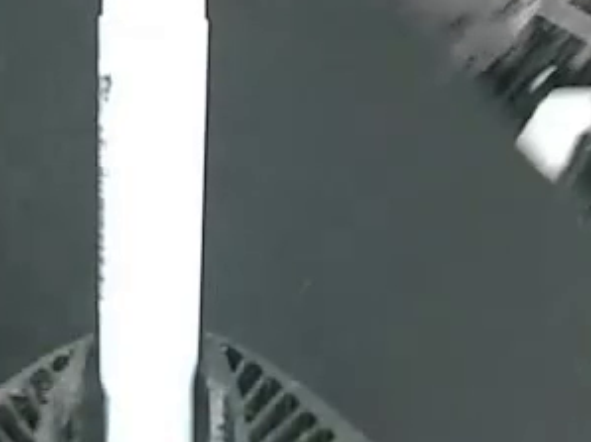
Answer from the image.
Question: The spot at (389, 219) — depth?
Options: 34.2cm | 17.2cm
Answer: 34.2cm

Question: Let me know the depth of the spot at (401, 76).
Options: 67.1cm | 36.2cm
Answer: 36.2cm

Question: Give me the depth of the spot at (46, 135).
Options: 4.3cm | 15.0cm | 8.0cm | 28.1cm
Answer: 28.1cm

Question: Compared to the spot at (2, 355), how much farther from the lens is the spot at (528, 258)?
Options: 6.0cm | 3.2cm | 11.4cm | 1.7cm
Answer: 11.4cm

Question: I need the actual distance from the spot at (528, 258) to the spot at (46, 135), not the on-screen one.
Options: 19.9cm | 39.4cm
Answer: 19.9cm

Question: Report the depth value at the spot at (302, 203).
Options: 67.5cm | 46.8cm | 32.4cm
Answer: 32.4cm

